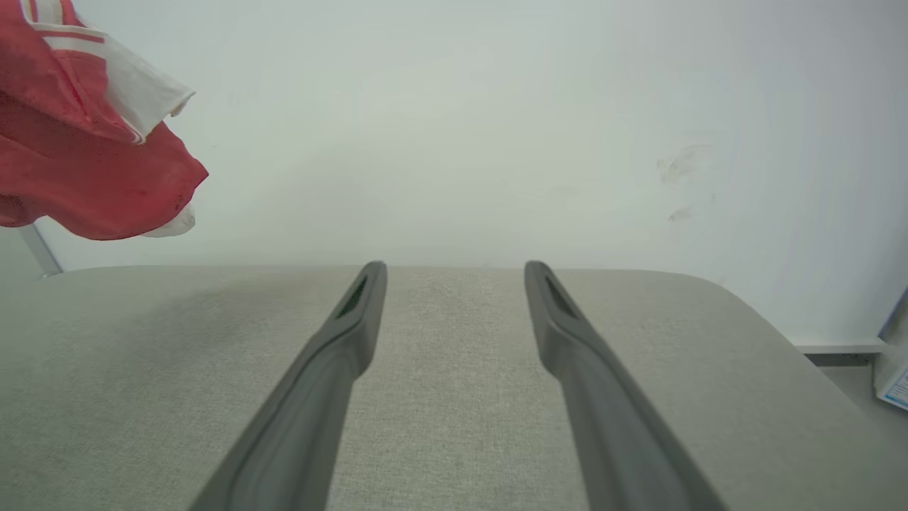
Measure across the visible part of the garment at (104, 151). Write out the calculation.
Physical span ≈ 15.1 cm
Opposite edges: (104, 32), (104, 240)
Span in the image = 240 - 32 = 208 px
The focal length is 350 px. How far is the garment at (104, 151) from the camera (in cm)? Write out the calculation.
Depth = focal length × physical span / span in the image = 350 × 15.1 / 208 = 25.4 cm
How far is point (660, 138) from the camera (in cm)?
57.1
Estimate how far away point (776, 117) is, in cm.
54.0
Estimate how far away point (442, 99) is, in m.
0.574
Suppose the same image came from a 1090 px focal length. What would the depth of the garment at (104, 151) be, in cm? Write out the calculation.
Depth = focal length × physical span / span in the image = 1090 × 15.1 / 208 = 79.1 cm
